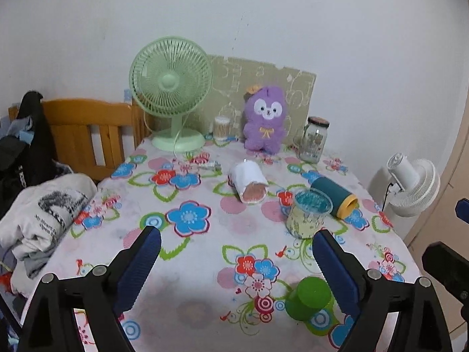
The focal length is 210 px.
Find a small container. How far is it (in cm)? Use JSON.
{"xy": [221, 127], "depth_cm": 69.4}
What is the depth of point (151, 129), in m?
0.71
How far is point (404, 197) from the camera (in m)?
0.66
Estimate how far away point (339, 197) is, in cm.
40.6
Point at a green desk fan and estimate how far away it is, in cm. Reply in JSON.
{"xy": [171, 92], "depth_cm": 46.8}
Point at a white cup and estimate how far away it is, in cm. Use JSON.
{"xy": [249, 182], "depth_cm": 40.3}
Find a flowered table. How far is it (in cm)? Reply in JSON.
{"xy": [199, 306], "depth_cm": 22.7}
